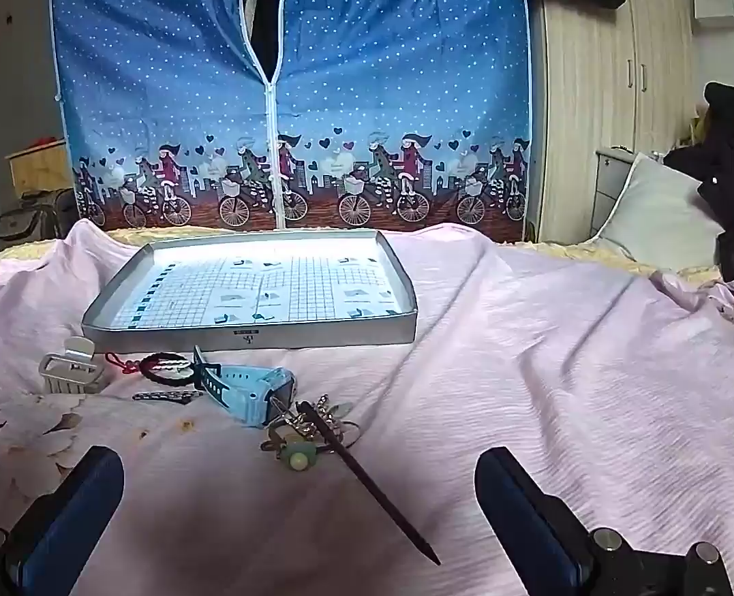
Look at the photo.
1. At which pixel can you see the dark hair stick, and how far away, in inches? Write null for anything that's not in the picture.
[363, 478], 9.3 inches
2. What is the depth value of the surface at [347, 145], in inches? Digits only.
44.2
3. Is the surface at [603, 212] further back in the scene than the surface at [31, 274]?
yes
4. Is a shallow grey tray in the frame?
yes
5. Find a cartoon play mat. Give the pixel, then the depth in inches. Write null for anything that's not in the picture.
null
